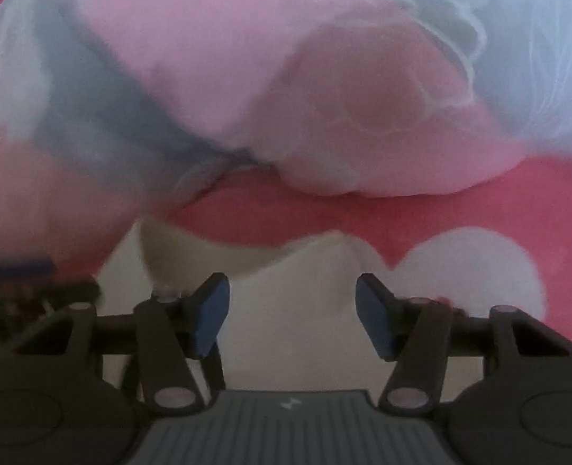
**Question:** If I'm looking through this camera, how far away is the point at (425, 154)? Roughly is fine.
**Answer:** 17 centimetres

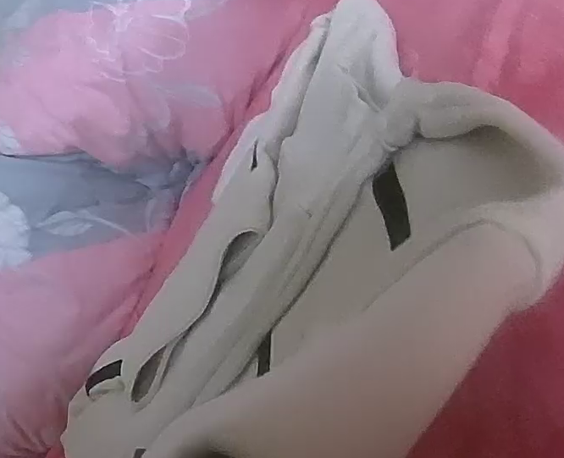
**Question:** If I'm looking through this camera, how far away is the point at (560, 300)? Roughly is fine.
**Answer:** 17 centimetres

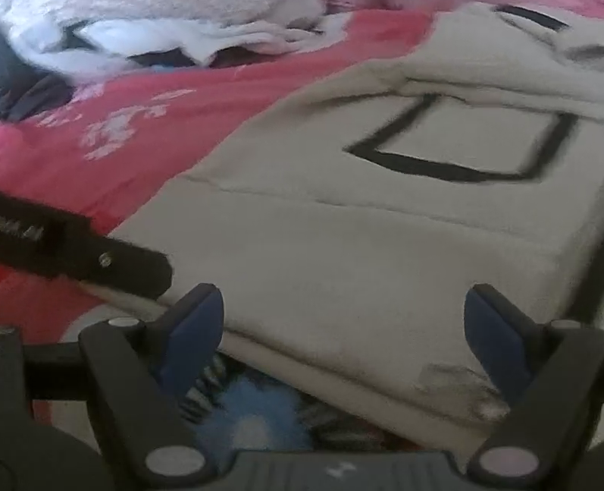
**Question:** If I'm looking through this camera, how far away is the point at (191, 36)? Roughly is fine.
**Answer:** 57 centimetres

